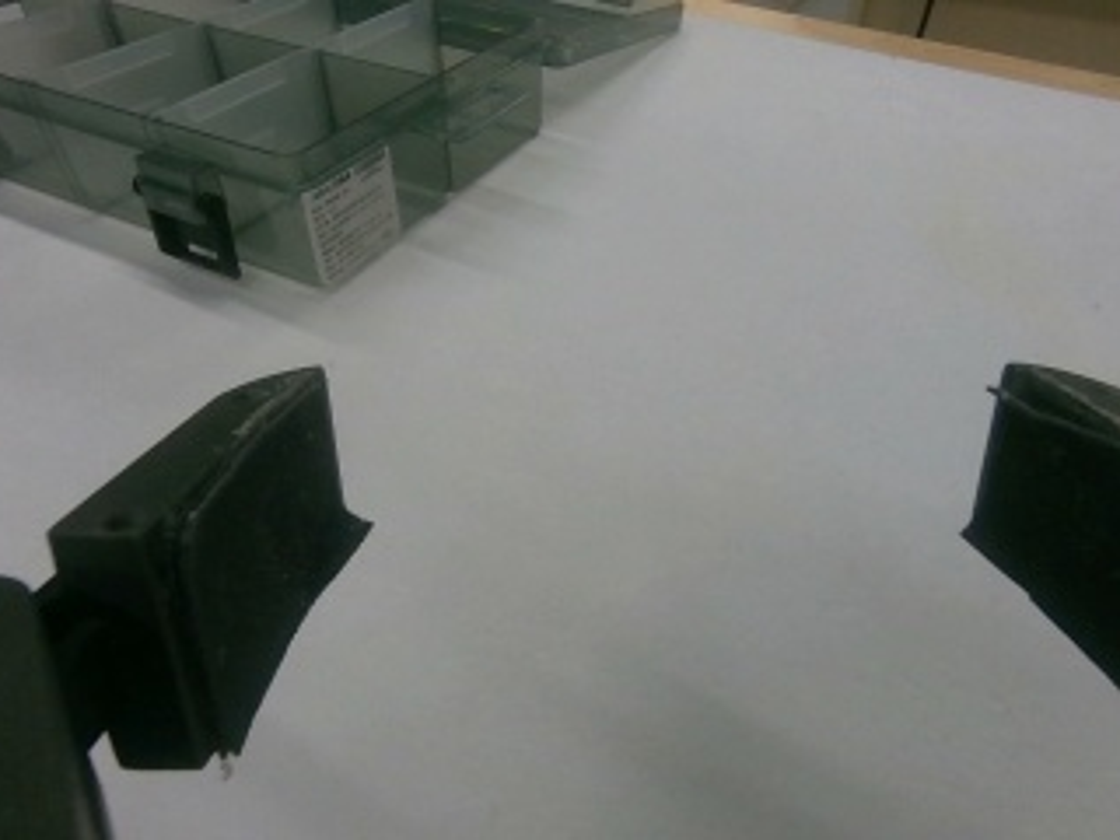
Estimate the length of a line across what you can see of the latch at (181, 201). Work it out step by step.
Actual span ≈ 3.1 cm
Edges: (168, 154), (200, 265)
Span in the image = √((200 − 168)² + (265 − 154)²) = 116 px
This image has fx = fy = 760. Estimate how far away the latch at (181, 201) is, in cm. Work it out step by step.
Distance from the camera = focal length × actual span / span in the image = 760 × 3.1 / 116 = 20.3 cm
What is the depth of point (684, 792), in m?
0.125
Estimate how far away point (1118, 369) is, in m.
0.203
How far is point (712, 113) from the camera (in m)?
0.316
